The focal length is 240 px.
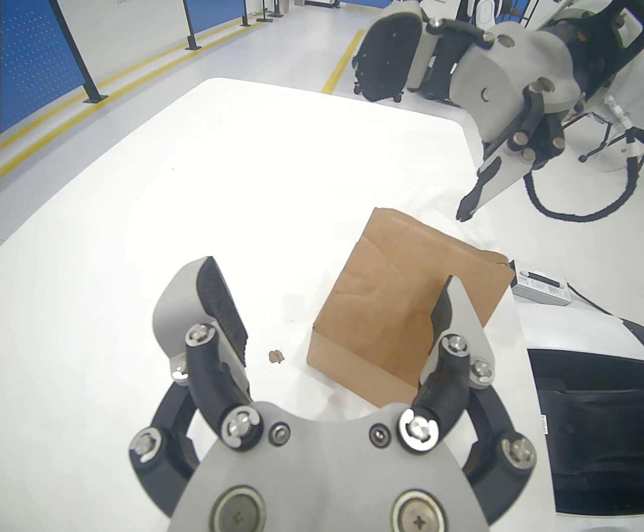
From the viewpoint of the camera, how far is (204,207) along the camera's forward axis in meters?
0.305

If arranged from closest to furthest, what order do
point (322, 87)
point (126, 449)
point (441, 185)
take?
point (126, 449), point (441, 185), point (322, 87)

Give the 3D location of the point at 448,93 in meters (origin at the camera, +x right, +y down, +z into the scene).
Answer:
(0.090, -0.129, 0.173)

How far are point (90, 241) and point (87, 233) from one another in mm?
17

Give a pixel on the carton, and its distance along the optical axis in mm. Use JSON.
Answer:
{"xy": [412, 302], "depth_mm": 128}

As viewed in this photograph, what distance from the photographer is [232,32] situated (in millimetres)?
2962

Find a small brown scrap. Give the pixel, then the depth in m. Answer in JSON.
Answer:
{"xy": [274, 356], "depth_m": 0.210}

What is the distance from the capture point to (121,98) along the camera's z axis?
1808 millimetres

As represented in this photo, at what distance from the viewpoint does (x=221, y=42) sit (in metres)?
2.736

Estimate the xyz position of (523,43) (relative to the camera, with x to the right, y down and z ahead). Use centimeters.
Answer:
(12.5, -14.4, 13.7)

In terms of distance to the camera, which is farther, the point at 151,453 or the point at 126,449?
the point at 126,449

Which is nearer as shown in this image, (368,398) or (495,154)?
(495,154)

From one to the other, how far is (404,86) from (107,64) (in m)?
2.873

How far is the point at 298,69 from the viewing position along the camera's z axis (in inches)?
95.58

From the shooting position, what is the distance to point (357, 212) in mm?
328

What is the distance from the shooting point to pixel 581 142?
2.138 meters

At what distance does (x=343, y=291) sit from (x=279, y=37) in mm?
4295

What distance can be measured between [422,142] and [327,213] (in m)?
0.285

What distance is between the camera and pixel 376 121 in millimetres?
495
